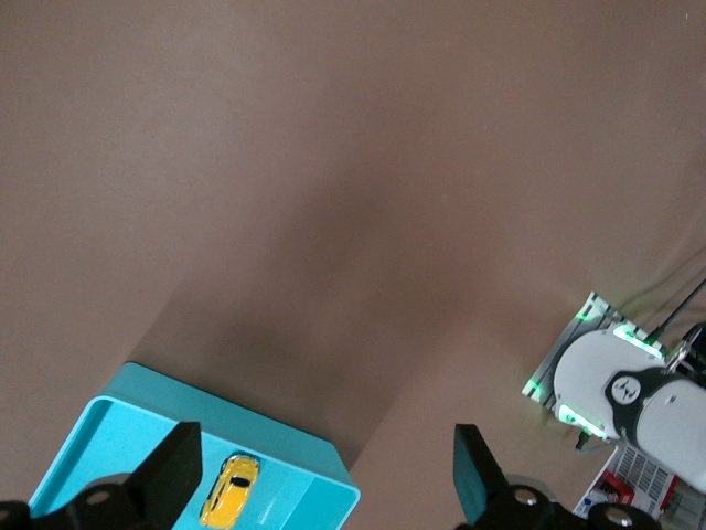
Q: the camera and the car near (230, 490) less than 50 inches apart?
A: yes
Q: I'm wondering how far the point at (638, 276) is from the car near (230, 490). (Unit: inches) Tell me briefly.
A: As the crow flies, the car near (230, 490) to the point at (638, 276) is 26.9 inches.
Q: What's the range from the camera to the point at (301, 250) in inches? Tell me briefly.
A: The distance between the lens and the point at (301, 250) is 20.8 inches.
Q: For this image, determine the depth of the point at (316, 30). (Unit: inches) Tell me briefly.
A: Along the camera's viewing axis, the point at (316, 30) is 18.7 inches out.
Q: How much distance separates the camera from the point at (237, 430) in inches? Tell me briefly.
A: Measured from the camera, the point at (237, 430) is 19.2 inches away.
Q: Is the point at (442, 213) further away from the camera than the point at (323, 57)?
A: yes
